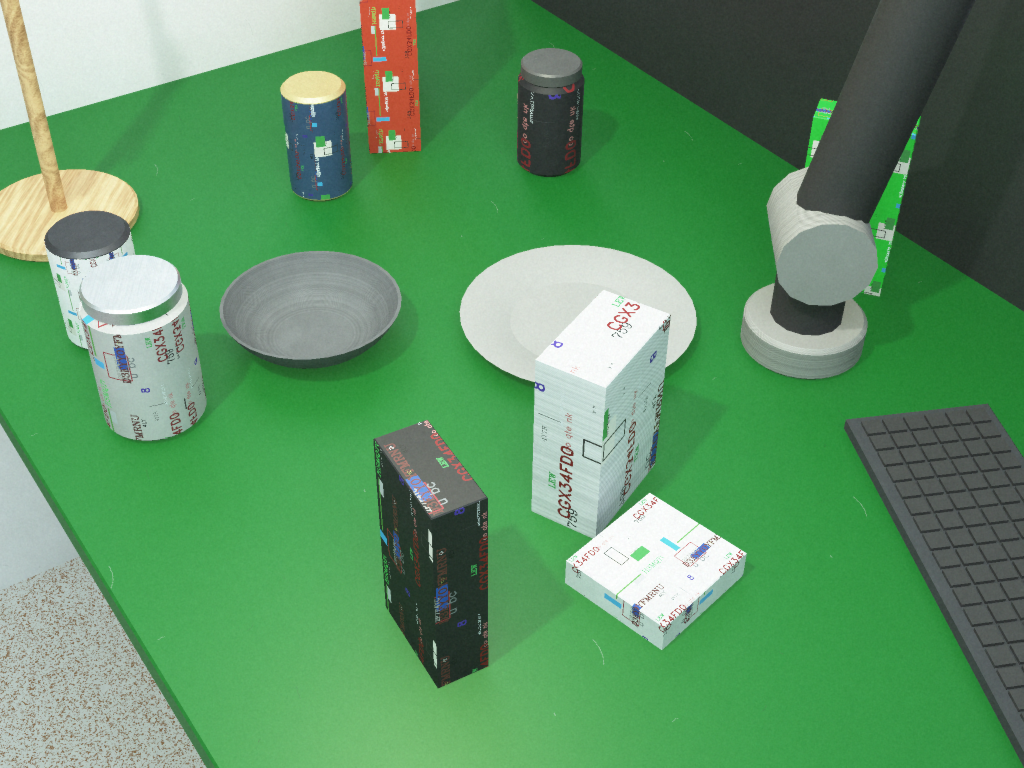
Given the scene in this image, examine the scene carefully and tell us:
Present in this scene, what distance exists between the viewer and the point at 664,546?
104.8 cm

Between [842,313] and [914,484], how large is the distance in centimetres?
19.2

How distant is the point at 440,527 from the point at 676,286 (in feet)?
1.723

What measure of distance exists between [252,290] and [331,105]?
0.738ft

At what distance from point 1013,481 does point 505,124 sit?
28.72 inches

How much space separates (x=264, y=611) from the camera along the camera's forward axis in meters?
1.030

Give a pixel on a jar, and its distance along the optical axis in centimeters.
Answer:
(550, 112), 144.2 centimeters

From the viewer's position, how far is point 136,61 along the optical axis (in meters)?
1.617

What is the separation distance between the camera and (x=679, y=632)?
1014 mm

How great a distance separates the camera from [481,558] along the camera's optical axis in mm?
915

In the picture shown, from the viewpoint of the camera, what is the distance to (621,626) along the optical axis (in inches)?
40.23

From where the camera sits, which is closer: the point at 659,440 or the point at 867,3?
the point at 659,440

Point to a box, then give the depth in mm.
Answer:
[433, 551], 885 mm

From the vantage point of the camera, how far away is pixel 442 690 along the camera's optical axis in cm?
97.6

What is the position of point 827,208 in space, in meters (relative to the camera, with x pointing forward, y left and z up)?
(1.152, -0.264, 0.147)

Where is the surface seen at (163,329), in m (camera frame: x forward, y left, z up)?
(1.101, 0.278, 0.044)

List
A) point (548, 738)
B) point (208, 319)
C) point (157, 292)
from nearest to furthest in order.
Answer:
point (548, 738), point (157, 292), point (208, 319)

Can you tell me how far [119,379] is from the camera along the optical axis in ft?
3.679

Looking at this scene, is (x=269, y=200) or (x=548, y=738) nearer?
(x=548, y=738)
